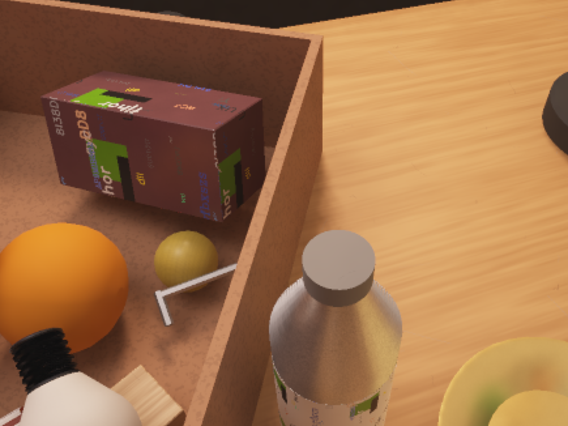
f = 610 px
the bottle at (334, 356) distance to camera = 11 inches.
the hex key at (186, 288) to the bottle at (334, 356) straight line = 7 inches.
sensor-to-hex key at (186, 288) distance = 17 inches.
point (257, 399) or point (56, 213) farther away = Point (56, 213).
